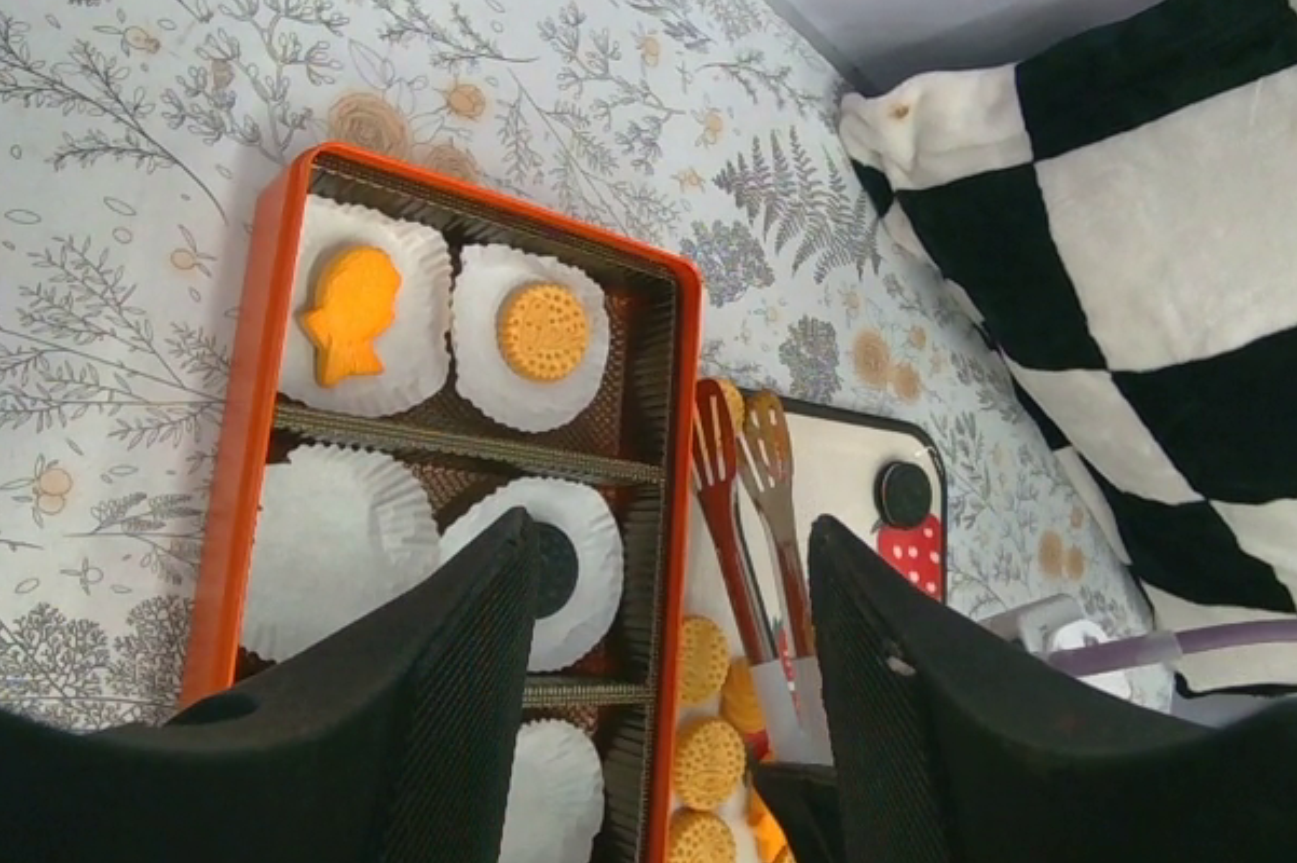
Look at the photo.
narrower than 100 mm, the cookie seen at (540, 311)? (Y/N)
Y
